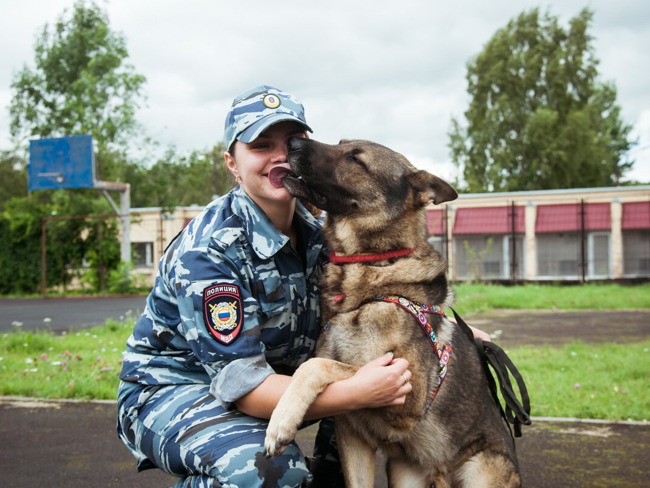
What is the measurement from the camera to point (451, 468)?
2899 mm

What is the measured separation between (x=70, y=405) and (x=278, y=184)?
11.7ft

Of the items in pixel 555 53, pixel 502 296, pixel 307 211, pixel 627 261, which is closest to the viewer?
pixel 307 211

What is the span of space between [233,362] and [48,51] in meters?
33.3

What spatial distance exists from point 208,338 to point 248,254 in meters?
0.45

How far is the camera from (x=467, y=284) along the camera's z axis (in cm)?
1876

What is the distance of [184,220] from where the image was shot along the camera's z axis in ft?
92.4

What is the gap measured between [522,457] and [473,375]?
1.40 m

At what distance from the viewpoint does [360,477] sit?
9.31 ft

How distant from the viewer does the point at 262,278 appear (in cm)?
277

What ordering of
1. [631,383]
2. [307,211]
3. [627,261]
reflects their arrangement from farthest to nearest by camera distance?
[627,261] → [631,383] → [307,211]

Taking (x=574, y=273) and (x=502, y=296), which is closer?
(x=502, y=296)

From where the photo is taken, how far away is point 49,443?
4335 mm

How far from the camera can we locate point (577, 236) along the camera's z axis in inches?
1033

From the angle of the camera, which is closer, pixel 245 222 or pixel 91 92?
pixel 245 222

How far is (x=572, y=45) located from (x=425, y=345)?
121 ft

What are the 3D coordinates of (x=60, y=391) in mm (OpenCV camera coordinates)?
(-2385, 1333, 5624)

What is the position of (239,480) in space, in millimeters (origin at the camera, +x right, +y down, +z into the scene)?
(-329, 910, 2394)

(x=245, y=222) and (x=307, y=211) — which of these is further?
(x=307, y=211)

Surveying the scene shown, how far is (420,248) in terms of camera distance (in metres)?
3.07

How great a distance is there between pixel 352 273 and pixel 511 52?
3642 centimetres

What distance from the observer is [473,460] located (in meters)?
2.87

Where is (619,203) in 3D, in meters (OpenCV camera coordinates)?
(12.21, -1.67, 25.59)
